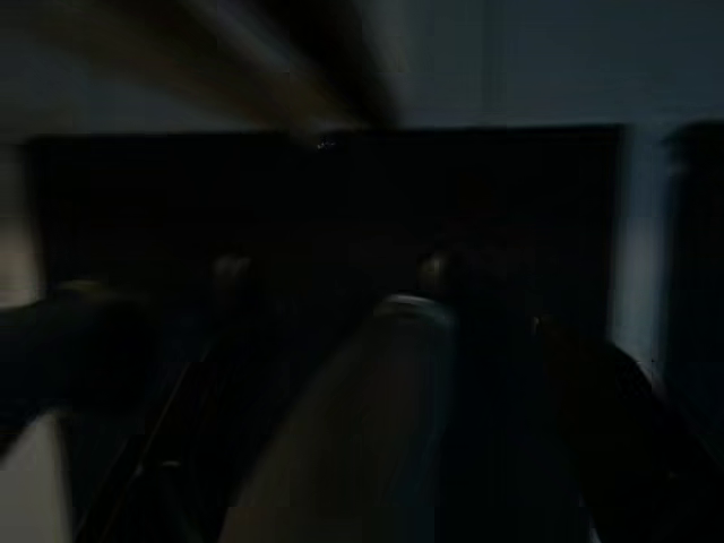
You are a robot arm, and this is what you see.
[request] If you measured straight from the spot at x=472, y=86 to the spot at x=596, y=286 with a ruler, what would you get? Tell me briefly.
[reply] The distance separating the spot at x=472, y=86 and the spot at x=596, y=286 is roughly 317 mm.
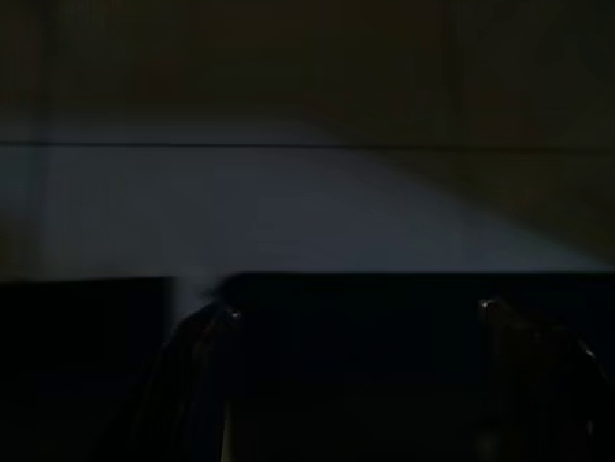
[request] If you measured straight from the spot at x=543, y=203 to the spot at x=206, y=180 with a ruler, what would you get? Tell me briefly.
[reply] The distance separating the spot at x=543, y=203 and the spot at x=206, y=180 is roughly 504 mm.
